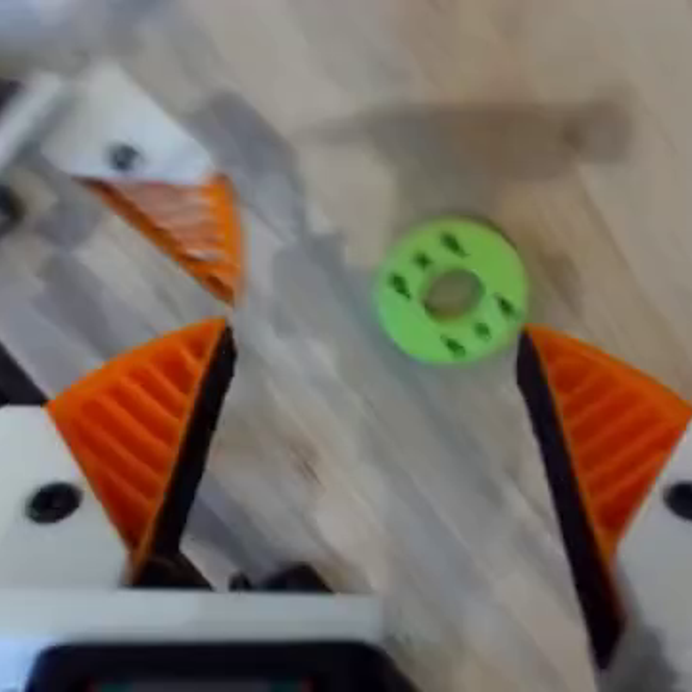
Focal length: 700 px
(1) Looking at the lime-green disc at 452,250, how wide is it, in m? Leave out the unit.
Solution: 0.091
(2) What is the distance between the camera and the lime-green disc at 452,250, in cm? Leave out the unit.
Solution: 41.6
